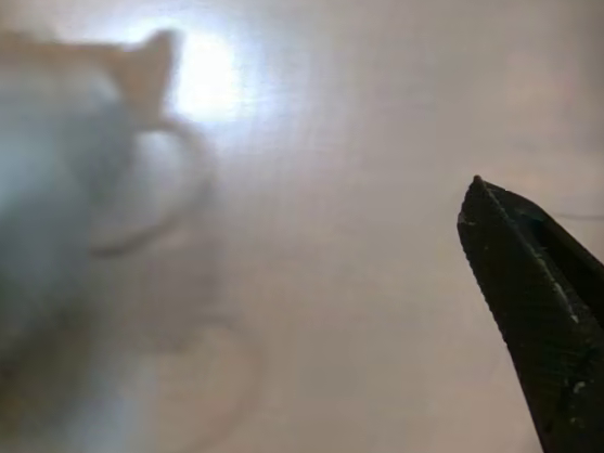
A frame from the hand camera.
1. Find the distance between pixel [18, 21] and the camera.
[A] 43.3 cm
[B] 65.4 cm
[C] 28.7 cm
C
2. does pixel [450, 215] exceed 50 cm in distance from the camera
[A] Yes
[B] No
B
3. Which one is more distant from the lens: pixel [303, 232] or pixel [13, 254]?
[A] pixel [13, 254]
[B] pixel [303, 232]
B
